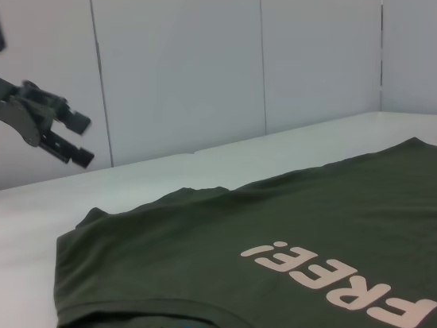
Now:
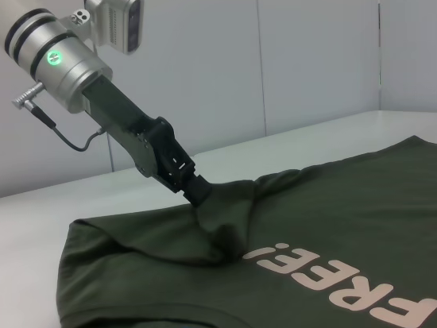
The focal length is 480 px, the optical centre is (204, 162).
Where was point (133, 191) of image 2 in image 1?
[132, 186]
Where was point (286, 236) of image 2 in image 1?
[284, 234]
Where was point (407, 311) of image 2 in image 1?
[404, 311]
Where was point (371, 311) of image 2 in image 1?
[368, 311]
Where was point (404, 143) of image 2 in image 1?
[404, 144]
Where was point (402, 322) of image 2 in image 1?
[399, 322]
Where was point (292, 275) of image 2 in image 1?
[290, 273]
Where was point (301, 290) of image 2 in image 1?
[298, 288]
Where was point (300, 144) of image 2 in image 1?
[300, 143]
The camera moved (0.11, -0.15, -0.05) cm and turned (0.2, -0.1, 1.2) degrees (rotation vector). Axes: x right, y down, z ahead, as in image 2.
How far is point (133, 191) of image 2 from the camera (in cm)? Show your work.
Same point in image 1: (132, 186)
Lens distortion: small
With the camera's turn undone = (132, 186) rotated by (-0.2, 0.1, -1.2) degrees = (133, 189)
Parallax in y = 189 - 191 = -2 px, too small to triangulate
Estimated depth ≈ 75.6 cm
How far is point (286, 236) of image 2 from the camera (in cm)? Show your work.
Same point in image 1: (284, 234)
Lens distortion: small
With the camera's turn undone = (284, 234) rotated by (-0.2, 0.1, -1.2) degrees = (286, 234)
Parallax in y = 234 - 236 = -2 px, too small to triangulate
Estimated depth ≈ 49.7 cm
